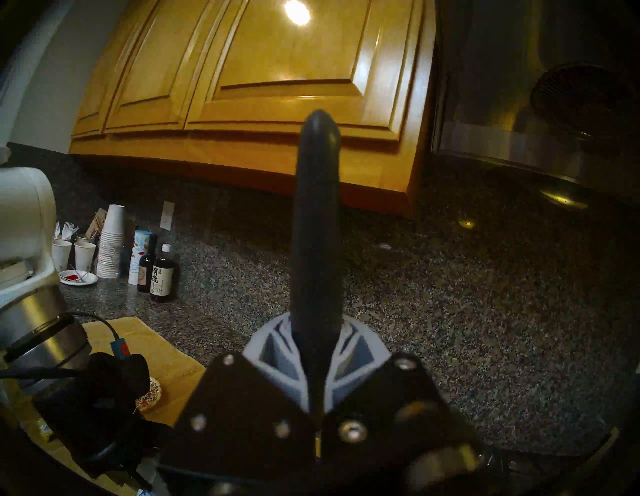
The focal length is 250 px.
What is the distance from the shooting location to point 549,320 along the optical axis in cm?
43.1

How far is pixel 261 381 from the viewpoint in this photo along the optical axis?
70mm

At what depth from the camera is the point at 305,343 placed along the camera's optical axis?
0.304ft

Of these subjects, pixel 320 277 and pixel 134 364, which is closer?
pixel 320 277

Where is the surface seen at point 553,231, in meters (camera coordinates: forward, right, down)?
(0.435, 0.504, -0.031)

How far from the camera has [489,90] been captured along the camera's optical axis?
33.1 centimetres

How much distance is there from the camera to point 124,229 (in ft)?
2.937

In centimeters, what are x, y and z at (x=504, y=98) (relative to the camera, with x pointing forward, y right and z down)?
(33.3, 30.8, -24.1)

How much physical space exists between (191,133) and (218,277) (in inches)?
18.66

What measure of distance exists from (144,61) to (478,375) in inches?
45.52

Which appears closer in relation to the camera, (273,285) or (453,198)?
(453,198)

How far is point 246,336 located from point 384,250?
494 mm

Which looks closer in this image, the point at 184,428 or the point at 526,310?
the point at 184,428

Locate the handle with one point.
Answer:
(317,221)

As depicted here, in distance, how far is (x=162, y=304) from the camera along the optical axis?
0.811 meters

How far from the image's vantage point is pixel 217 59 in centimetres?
41.9

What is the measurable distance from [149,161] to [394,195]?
2.040 ft

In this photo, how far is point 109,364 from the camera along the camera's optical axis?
167mm
